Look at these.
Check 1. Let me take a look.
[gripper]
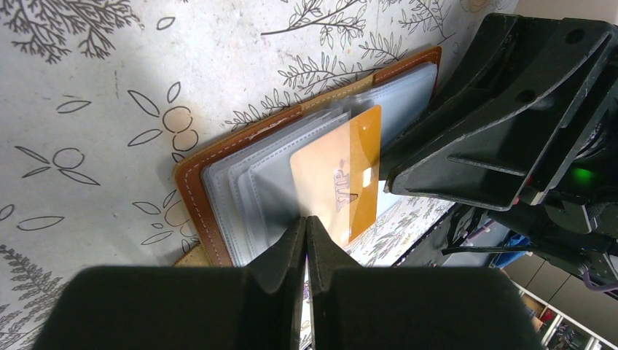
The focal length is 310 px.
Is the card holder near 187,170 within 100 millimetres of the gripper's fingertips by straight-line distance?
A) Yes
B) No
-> A) Yes
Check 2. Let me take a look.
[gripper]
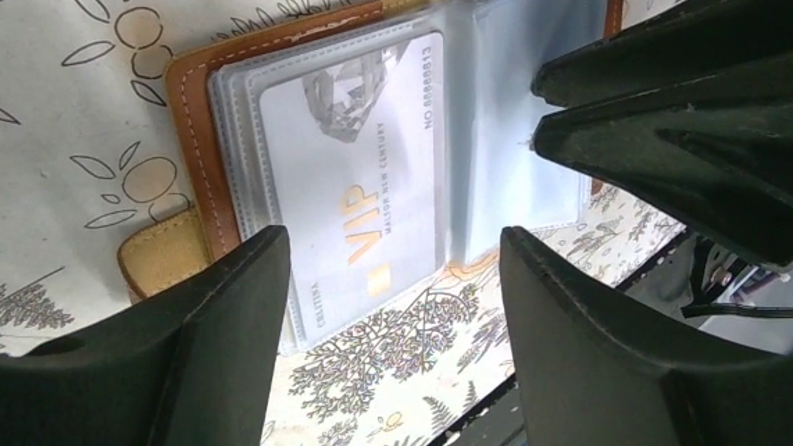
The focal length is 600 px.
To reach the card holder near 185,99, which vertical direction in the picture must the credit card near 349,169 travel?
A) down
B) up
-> B) up
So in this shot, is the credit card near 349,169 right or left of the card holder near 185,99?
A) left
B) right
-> B) right
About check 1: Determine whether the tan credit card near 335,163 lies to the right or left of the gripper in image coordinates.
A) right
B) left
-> A) right
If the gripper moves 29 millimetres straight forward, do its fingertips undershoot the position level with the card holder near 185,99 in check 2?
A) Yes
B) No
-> B) No
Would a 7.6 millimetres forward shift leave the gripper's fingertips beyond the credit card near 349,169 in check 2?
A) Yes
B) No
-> B) No
